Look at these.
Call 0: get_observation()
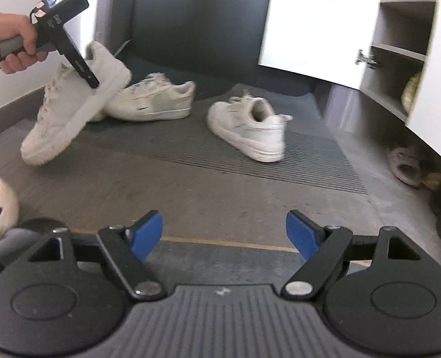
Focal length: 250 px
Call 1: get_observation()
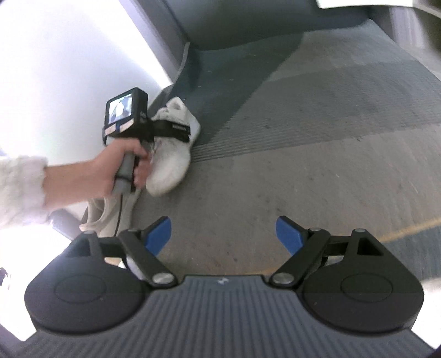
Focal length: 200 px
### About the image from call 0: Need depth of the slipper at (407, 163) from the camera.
663 mm

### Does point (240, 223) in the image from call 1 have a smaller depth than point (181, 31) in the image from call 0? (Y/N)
Y

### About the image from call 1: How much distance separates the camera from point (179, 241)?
373 mm

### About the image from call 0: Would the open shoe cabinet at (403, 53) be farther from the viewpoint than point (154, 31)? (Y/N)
N

